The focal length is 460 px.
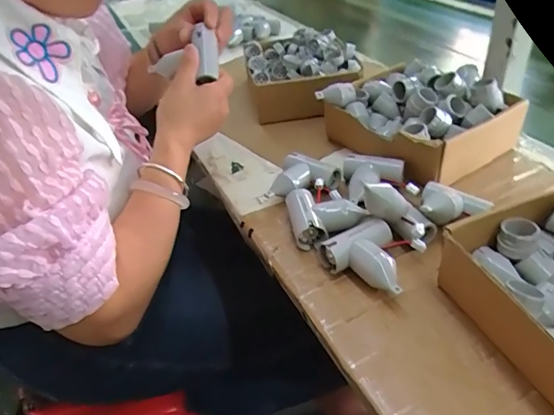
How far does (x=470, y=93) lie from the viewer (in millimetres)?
613

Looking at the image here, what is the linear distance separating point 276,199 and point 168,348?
0.874 feet

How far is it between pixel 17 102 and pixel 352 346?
347 mm

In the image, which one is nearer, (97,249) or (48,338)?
(97,249)

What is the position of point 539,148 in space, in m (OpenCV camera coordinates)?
(0.364, -0.082, 0.641)

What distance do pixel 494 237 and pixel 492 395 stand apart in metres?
0.148

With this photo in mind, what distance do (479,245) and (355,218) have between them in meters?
0.132

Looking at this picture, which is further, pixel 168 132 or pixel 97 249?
pixel 168 132

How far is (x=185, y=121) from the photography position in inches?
21.39

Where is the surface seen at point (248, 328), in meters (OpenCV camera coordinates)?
(-0.043, 0.184, 0.705)

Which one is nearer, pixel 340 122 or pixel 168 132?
pixel 168 132

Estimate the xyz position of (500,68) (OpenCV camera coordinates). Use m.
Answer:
(0.307, -0.192, 0.635)

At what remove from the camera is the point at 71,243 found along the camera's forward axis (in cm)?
41.0

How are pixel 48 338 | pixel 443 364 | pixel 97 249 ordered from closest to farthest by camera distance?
pixel 443 364, pixel 97 249, pixel 48 338

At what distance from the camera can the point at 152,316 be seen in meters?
0.636

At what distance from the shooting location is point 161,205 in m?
0.512

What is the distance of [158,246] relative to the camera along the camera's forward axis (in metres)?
0.500

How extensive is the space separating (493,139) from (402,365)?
13.69 inches

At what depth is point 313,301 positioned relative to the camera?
0.456 m

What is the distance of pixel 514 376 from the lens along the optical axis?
382 mm

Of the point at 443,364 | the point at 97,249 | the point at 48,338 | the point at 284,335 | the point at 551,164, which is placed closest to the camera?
the point at 443,364

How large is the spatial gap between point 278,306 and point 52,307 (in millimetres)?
356

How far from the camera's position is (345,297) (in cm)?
45.4
